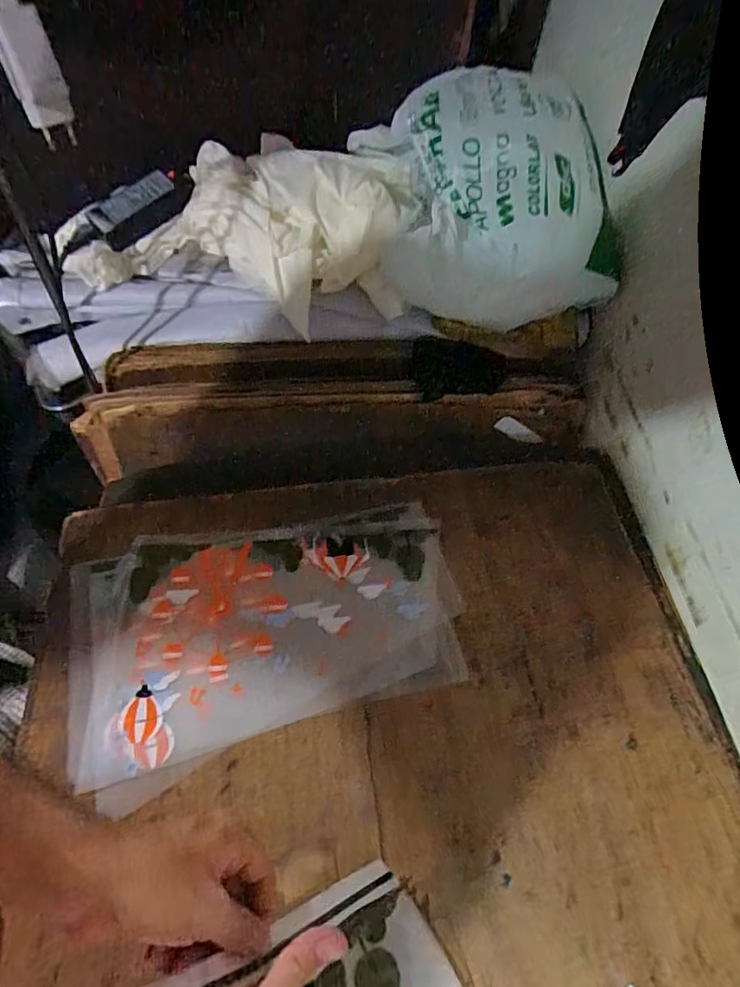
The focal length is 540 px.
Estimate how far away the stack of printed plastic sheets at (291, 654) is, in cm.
52.1
